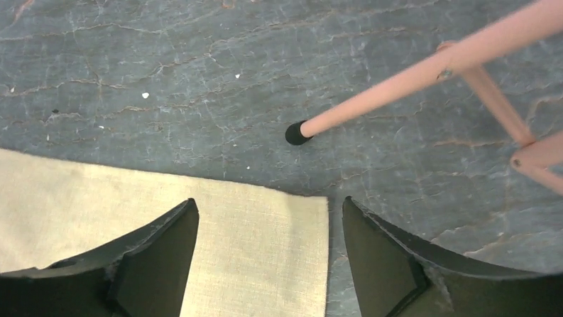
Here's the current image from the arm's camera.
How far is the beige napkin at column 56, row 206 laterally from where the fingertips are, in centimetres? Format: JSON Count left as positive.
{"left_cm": 20.9}
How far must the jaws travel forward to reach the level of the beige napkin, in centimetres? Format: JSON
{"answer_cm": 7.9}
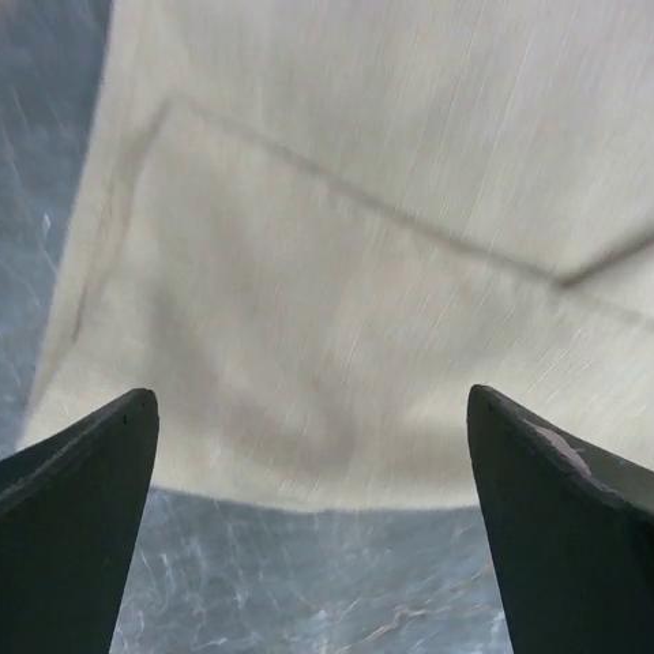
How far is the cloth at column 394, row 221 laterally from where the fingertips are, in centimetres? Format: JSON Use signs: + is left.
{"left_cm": -3.1}
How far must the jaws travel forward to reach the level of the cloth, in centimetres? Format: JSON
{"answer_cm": 9.0}
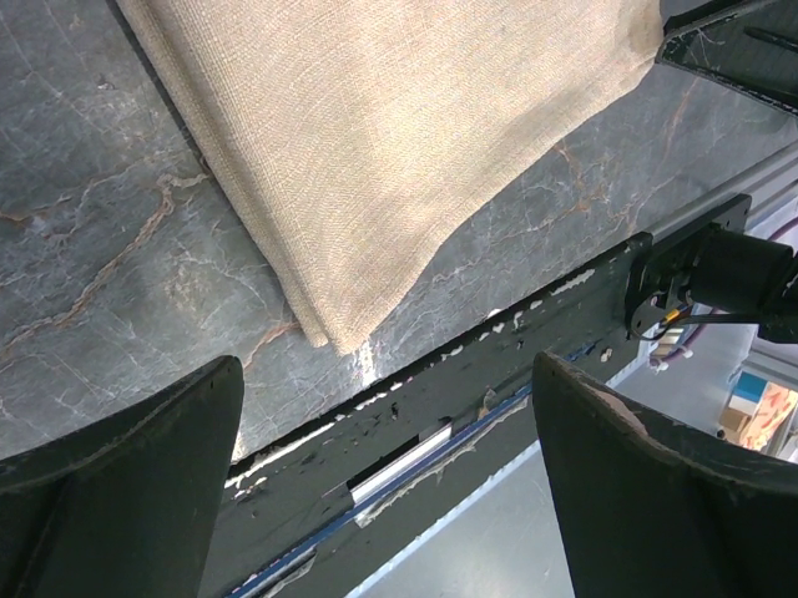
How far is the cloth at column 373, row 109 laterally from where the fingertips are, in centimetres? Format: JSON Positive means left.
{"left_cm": 0.4}
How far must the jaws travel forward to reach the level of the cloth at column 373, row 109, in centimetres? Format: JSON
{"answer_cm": 9.0}
